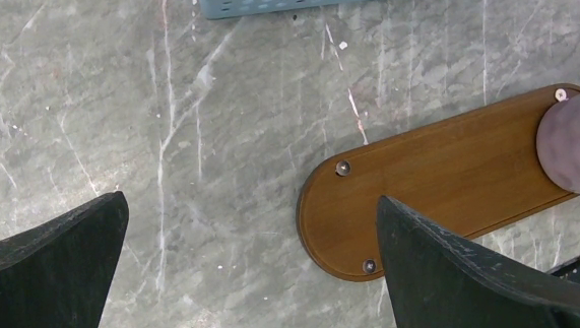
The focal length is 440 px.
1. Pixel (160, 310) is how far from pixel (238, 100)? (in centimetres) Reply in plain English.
approx 17.2 centimetres
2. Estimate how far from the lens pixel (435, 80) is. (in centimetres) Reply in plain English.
Around 39.7 centimetres.
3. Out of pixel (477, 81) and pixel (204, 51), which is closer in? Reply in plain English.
It's pixel (204, 51).
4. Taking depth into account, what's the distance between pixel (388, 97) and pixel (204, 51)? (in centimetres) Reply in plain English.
Around 16.1 centimetres, point to point.
